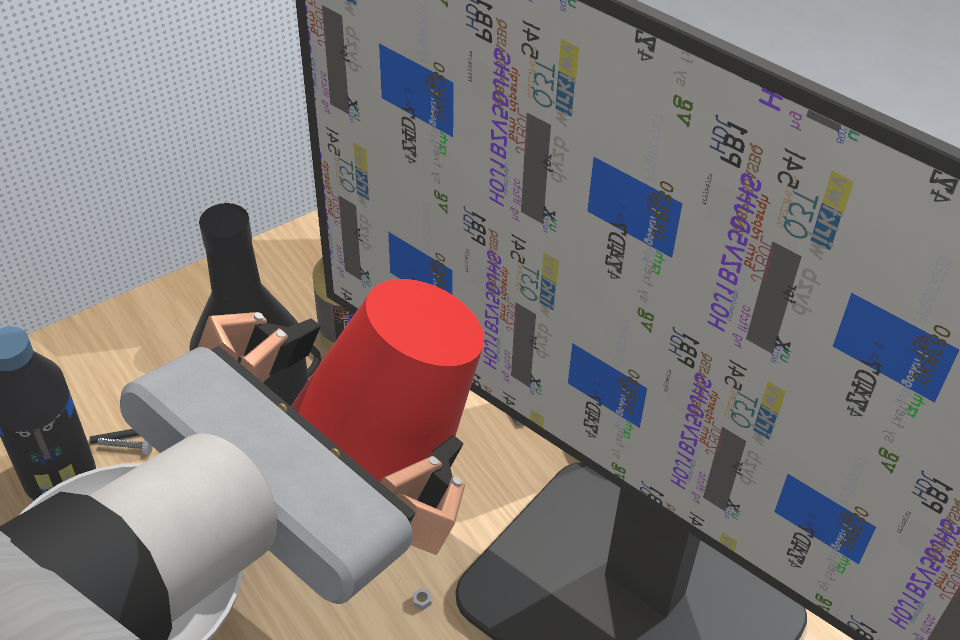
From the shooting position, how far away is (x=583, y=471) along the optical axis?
3.301 ft

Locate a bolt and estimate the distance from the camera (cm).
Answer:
(127, 444), 101.6 cm

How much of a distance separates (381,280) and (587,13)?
1.056 ft

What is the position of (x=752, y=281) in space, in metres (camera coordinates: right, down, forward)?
(0.138, -0.019, 0.642)

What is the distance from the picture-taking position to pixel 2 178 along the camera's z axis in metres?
1.292

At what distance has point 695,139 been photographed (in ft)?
1.999

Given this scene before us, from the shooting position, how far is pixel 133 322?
111.3 cm

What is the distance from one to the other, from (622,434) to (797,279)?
21.2cm

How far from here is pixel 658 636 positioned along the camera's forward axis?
913mm

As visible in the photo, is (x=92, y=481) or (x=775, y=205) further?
(x=92, y=481)

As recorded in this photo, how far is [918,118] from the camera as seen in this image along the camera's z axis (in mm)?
2324

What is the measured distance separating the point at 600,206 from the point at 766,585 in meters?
0.394

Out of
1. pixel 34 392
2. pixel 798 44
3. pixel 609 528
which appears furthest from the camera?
pixel 798 44

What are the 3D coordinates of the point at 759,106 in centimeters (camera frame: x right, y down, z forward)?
(12.6, -9.6, 57.2)

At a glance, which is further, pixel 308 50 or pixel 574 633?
pixel 574 633

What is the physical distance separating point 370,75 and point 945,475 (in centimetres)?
38.7

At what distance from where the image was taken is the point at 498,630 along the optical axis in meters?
0.913

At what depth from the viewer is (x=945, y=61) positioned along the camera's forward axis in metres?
2.438

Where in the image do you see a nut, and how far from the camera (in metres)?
(420, 594), 0.939 metres
